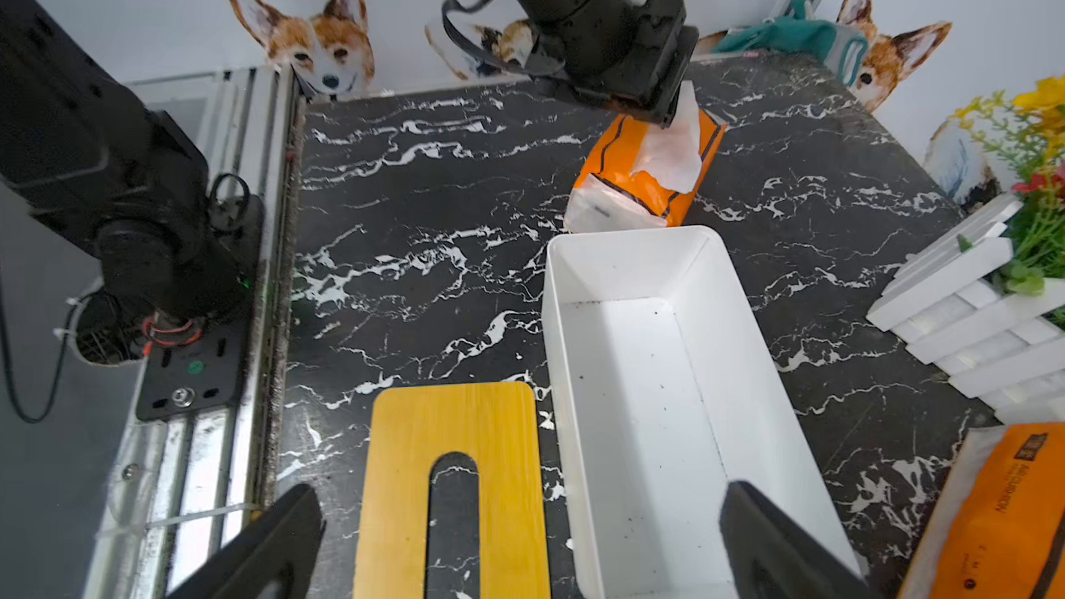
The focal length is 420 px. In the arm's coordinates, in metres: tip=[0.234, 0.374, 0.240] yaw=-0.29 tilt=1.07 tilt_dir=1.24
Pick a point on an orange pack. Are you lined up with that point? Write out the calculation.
Orange pack: pixel (612, 157)
Spot straight below the gripper: (502, 550)
Error right in the picture ≈ 0.087 m
Error up in the picture ≈ 0.273 m
Picture right, in the arm's axes = (cos(yaw), sin(yaw)) = (cos(-0.29), sin(-0.29)) = (0.958, -0.286)
Picture up, in the arm's axes = (-sin(yaw), cos(yaw)) = (0.286, 0.958)
Move = error right · picture right + error up · picture up = 0.087 · (0.958, -0.286) + 0.273 · (0.286, 0.958) = (0.161, 0.237) m
New position = tip + move = (0.234, 0.374) + (0.161, 0.237) = (0.395, 0.611) m
Distance to move = √(0.161² + 0.237²) = 0.287 m
Lined up (within 0.02 m)? 0.287 ≥ 0.02, so no
